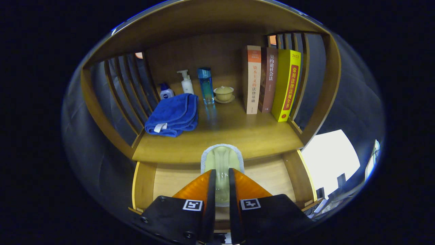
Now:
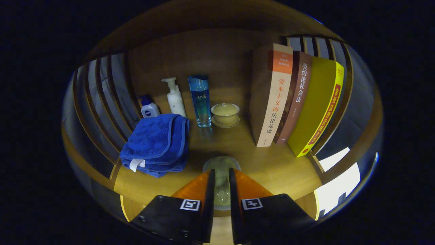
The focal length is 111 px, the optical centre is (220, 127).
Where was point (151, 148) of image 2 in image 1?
[172, 114]
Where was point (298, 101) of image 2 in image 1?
[270, 79]
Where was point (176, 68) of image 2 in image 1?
[187, 63]
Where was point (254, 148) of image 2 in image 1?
[245, 116]
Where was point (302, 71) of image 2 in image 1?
[270, 60]
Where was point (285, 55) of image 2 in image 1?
[255, 51]
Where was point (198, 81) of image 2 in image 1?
[203, 71]
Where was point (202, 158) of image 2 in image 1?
[207, 123]
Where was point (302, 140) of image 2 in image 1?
[279, 107]
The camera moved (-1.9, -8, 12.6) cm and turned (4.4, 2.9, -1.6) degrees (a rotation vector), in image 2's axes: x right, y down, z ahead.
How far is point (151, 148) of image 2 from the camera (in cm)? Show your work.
In image 1: (172, 114)
Lens distortion: too large to triangulate
Estimated depth ≈ 20.4 cm
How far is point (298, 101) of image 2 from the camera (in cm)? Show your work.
In image 1: (270, 79)
Lens distortion: too large to triangulate
Estimated depth ≈ 19.3 cm
